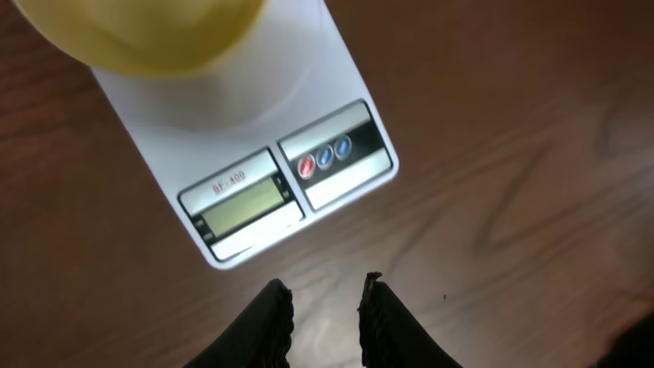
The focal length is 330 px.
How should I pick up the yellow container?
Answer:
Gently, by its rim
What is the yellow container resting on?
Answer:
Scale
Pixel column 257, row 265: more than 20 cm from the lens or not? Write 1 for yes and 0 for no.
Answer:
1
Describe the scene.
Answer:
A white digital kitchen scale sits on a brown wooden surface, with a yellow bowl-like container at the top left. The scale has a small display and three round buttons, one red and two blue. Two black gripper fingers reach in from the bottom edge.
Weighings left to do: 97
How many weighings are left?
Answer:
97 weighings
